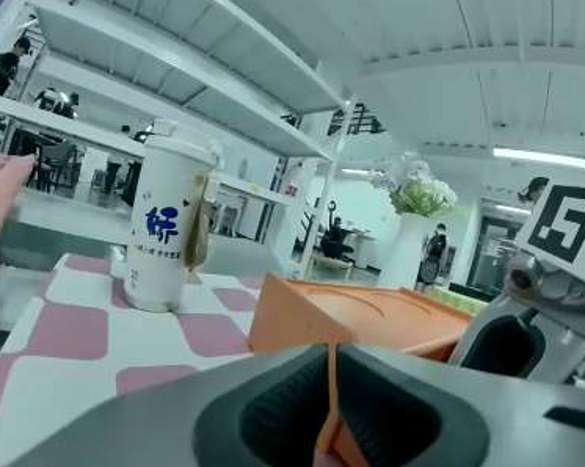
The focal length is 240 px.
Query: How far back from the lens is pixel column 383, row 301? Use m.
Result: about 0.273 m
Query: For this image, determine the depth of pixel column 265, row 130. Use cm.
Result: about 150.3 cm
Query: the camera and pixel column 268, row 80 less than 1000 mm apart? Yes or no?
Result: no
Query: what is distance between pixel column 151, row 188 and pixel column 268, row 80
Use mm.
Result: about 1770 mm
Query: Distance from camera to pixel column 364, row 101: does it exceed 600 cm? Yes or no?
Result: no
